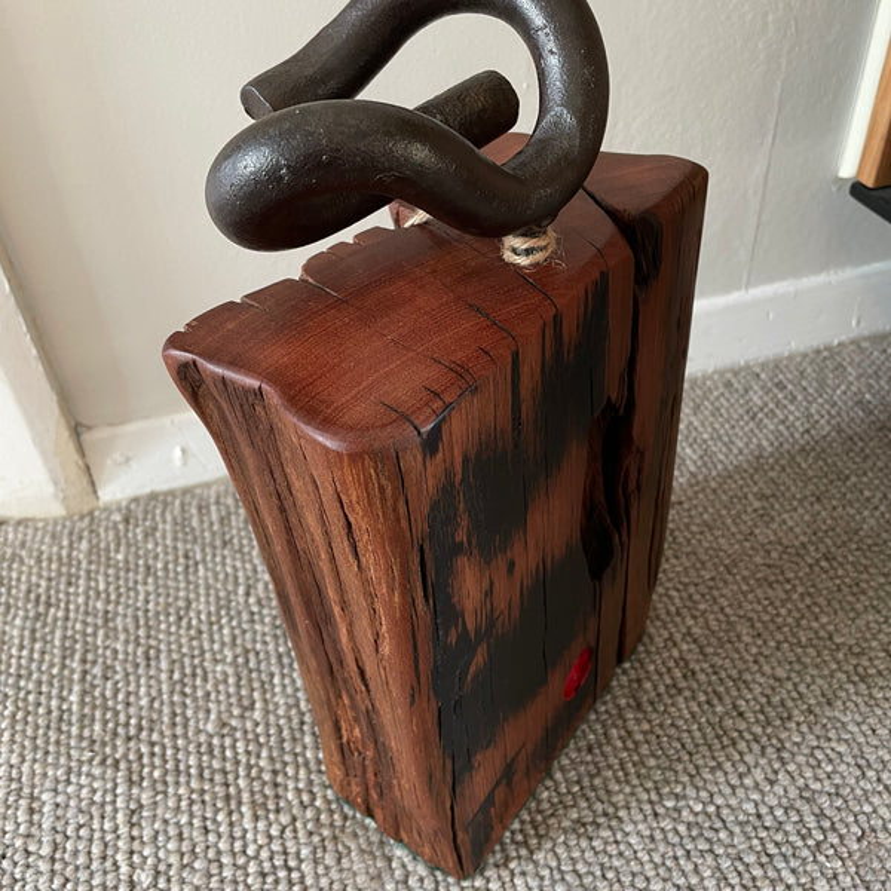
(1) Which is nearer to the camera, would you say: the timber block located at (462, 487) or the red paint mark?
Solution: The timber block.
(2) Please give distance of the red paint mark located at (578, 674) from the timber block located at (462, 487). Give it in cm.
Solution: 21.3 cm.
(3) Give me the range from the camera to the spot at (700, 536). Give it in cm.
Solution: 91.5 cm.
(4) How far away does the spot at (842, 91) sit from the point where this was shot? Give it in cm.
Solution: 93.9 cm.
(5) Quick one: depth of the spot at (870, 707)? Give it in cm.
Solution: 80.1 cm.
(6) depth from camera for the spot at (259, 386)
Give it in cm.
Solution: 56.4 cm.
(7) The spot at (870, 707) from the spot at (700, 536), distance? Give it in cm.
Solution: 16.3 cm.
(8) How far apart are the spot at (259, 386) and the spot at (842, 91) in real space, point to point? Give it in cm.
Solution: 54.6 cm.
